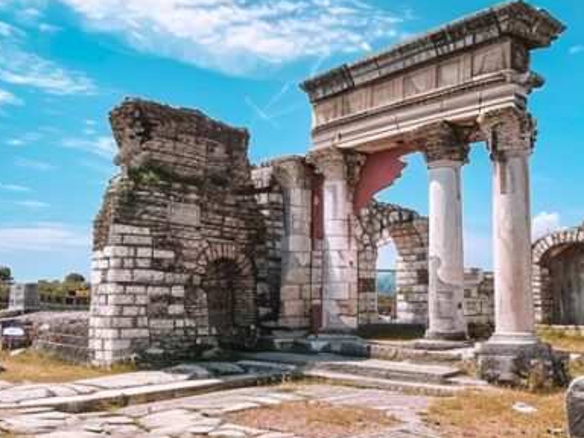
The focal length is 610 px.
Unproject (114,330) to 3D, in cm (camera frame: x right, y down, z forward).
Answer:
(-321, 209, 1120)

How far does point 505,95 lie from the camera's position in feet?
33.6

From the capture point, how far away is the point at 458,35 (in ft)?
35.9

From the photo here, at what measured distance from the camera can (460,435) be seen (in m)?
5.92

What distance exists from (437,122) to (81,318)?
8113mm

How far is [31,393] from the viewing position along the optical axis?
334 inches

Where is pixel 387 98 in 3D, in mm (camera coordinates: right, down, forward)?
(1952, -2372, 12426)

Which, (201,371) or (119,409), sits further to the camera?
(201,371)

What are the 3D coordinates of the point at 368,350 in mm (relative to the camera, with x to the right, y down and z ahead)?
(1542, 2617, 11680)

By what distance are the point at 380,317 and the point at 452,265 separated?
35.5 feet

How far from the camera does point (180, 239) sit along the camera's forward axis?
12258mm

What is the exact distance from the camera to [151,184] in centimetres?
1192

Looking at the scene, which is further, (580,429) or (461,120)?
(461,120)

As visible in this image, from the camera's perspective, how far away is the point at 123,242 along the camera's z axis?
37.4ft

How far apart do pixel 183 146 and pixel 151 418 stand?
692 cm

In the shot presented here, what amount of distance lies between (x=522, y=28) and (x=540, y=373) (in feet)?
18.6

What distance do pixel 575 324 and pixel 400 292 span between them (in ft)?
21.6

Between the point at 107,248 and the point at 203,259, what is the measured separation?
2036 mm

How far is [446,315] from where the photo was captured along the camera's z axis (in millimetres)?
11186

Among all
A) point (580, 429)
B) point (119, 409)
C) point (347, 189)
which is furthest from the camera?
point (347, 189)

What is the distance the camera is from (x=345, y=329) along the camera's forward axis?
12.7 metres

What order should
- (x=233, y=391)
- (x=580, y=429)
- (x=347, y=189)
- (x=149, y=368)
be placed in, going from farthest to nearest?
(x=347, y=189) → (x=149, y=368) → (x=233, y=391) → (x=580, y=429)

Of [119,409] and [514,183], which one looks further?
[514,183]
